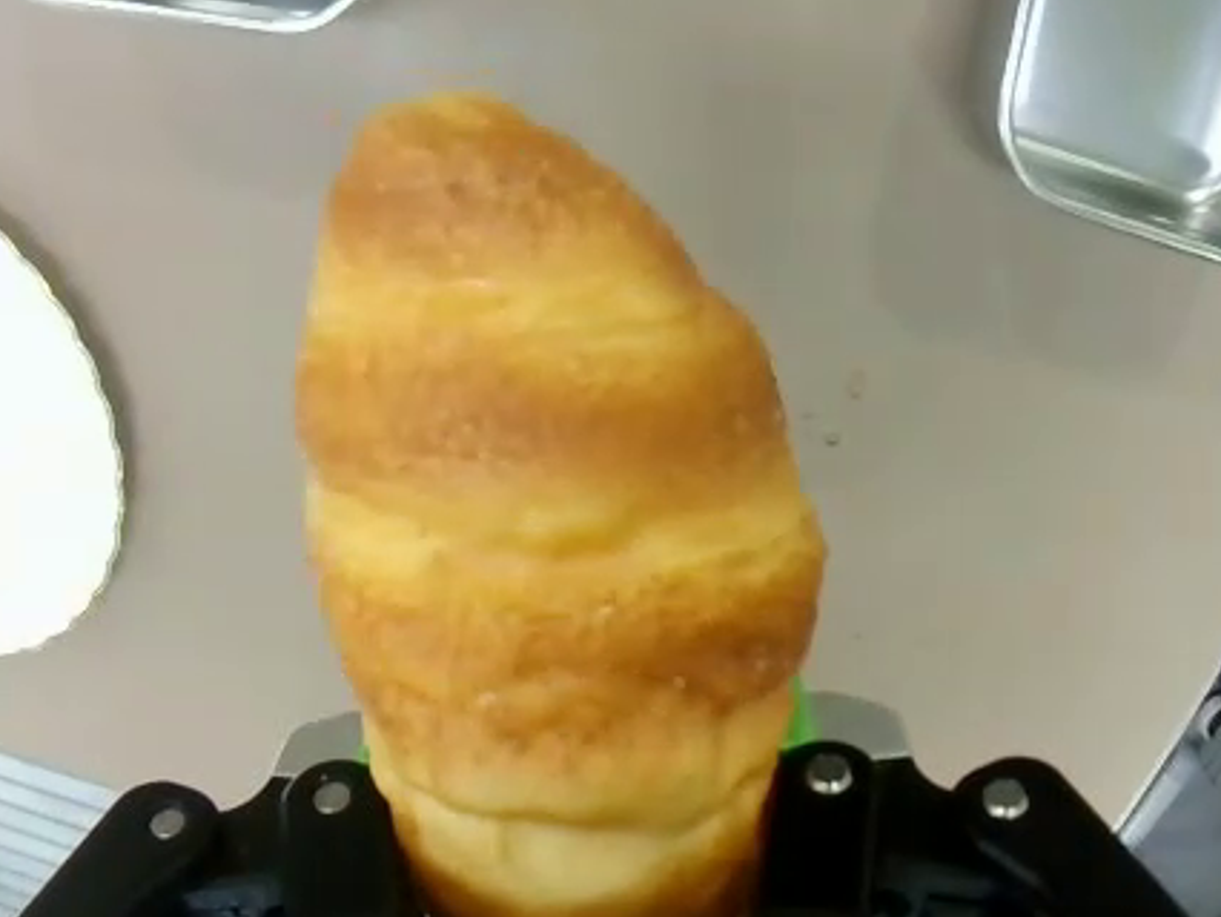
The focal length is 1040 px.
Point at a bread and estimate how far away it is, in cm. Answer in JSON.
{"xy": [566, 545], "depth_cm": 9.0}
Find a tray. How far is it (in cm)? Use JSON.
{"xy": [1185, 15], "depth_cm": 29.3}
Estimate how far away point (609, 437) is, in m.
0.089
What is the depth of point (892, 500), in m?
0.372
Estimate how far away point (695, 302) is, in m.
0.097
